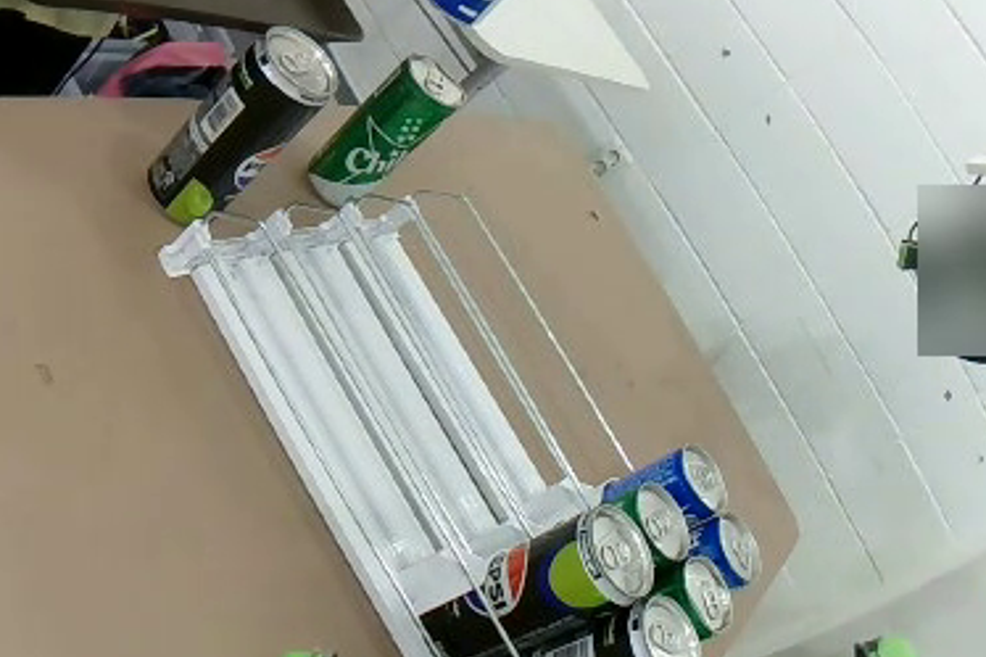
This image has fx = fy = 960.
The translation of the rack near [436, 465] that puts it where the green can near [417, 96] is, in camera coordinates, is 13mm to the left, 255mm up and 6mm back.
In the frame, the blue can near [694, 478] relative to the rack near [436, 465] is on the right.
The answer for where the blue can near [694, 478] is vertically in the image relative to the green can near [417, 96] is down.
